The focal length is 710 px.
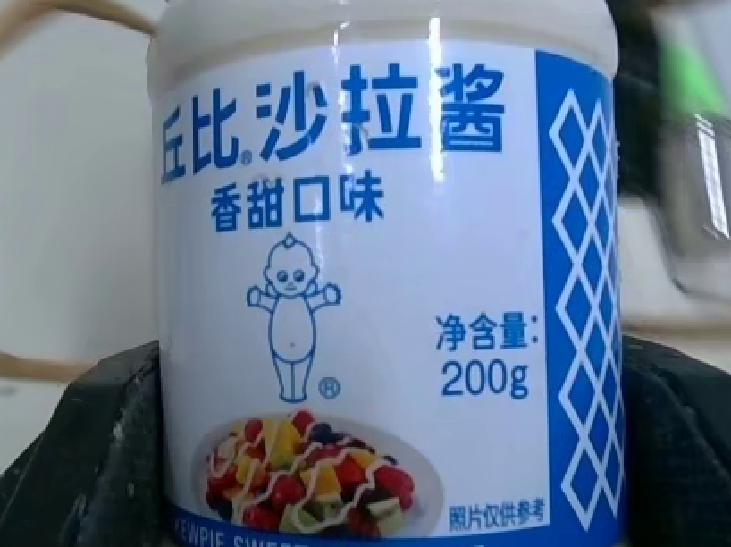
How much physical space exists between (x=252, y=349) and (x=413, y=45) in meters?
0.033

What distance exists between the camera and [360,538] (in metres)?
0.065

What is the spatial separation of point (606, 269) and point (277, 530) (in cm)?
4.3

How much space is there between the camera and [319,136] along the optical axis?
0.068 m

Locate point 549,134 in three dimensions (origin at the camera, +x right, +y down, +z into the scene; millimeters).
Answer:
(18, -14, 72)

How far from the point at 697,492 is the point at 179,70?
0.067m

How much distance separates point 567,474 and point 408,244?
0.090 ft

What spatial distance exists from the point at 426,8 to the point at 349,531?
5.0 centimetres

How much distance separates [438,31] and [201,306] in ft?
0.118

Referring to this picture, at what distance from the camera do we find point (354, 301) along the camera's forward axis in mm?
67

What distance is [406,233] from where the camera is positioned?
6.7cm

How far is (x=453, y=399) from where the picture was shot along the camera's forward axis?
0.066 metres

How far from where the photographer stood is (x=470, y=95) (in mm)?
69

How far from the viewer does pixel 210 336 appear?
0.072 m

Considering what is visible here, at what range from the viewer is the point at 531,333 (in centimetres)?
6.9

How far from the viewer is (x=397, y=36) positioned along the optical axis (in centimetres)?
6.7

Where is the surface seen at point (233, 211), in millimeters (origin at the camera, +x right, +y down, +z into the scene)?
(-13, -6, 70)

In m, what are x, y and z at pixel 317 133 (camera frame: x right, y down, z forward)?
(-0.005, -0.013, 0.068)
